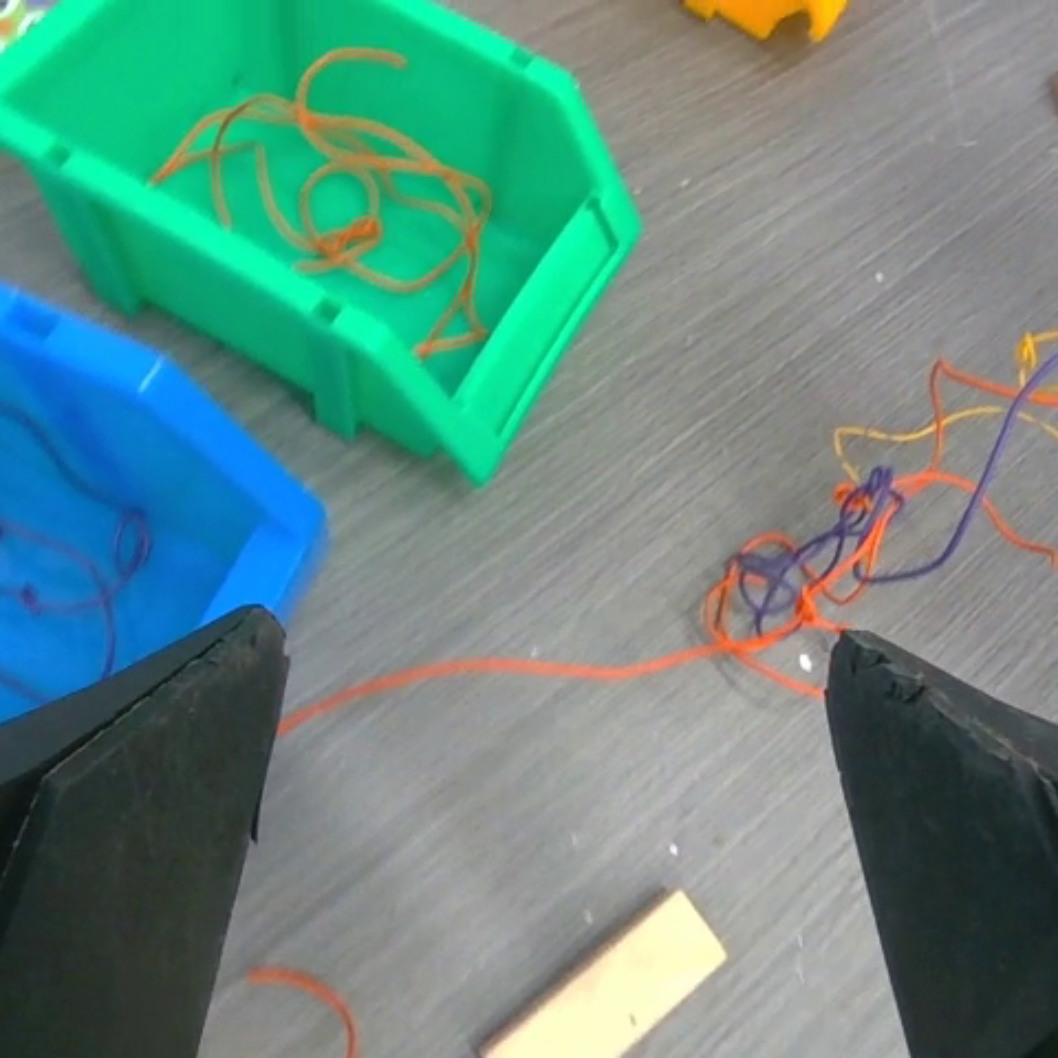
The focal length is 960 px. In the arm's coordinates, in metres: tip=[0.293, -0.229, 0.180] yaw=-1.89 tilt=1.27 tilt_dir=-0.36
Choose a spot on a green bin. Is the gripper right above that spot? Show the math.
Green bin: pixel (95, 93)
Where the gripper would land: (479, 790)
Gap right in the image ≈ -0.134 m
Gap up in the image ≈ 0.201 m
Image right, in the arm's axes = (cos(yaw), sin(yaw)) = (cos(-1.89), sin(-1.89)) = (-0.314, -0.949)
Image up, in the arm's axes = (-sin(yaw), cos(yaw)) = (0.949, -0.314)
Move = gap right × image right + gap up × image up = -0.134 × (-0.314, -0.949) + 0.201 × (0.949, -0.314) = (0.233, 0.064) m
Goal = tip + move = (0.293, -0.229) + (0.233, 0.064) = (0.526, -0.165) m
Distance to move = √(0.233² + 0.064²) = 0.242 m
Lined up (within 0.02 m)? 0.242 ≥ 0.02, so no
